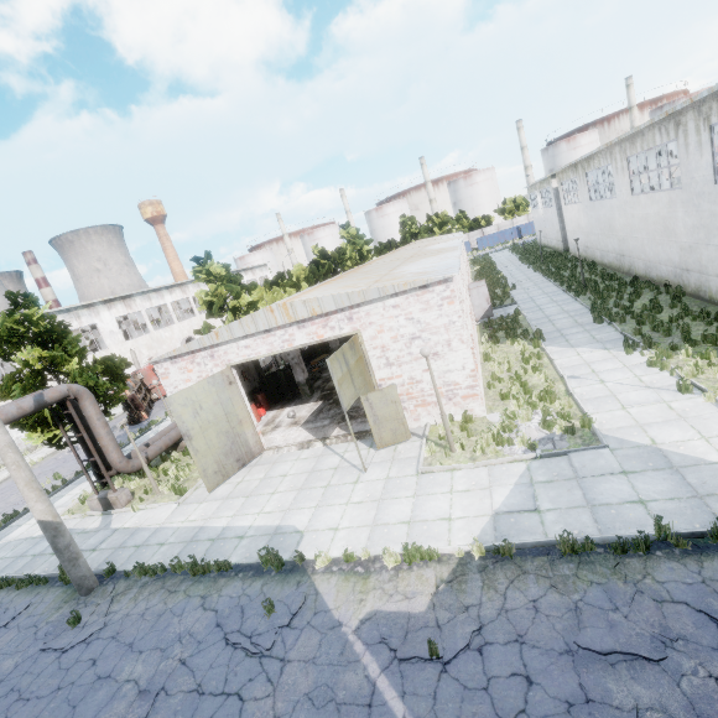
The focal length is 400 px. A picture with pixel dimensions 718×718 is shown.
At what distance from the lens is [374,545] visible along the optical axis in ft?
31.2

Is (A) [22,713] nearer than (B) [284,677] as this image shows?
No

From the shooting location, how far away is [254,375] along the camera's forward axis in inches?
881

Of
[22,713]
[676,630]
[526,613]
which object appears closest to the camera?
[676,630]

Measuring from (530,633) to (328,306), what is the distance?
1024cm

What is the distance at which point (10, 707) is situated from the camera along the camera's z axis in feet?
27.4

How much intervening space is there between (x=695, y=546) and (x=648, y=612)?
176 centimetres

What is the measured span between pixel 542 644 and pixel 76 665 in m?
9.79

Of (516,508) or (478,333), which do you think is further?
(478,333)

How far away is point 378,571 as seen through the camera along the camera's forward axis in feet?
28.6

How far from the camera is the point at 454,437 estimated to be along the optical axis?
1306 cm

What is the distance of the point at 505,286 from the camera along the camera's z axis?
108 feet

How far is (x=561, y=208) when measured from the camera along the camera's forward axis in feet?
132

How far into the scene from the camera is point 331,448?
15.1 meters

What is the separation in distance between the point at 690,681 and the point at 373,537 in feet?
19.8

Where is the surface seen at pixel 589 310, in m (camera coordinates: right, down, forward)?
(12.35, -2.62, 21.20)

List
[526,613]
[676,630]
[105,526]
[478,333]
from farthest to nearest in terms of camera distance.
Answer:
[478,333]
[105,526]
[526,613]
[676,630]

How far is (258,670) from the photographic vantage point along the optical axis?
24.2 ft

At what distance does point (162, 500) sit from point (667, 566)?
614 inches

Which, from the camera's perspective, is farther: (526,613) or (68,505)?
(68,505)

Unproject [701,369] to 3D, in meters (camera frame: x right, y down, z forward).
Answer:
(10.35, 0.32, 12.00)

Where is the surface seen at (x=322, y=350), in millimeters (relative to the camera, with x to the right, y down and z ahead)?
(-2828, -621, 30430)

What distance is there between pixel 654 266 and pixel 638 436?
52.0 feet
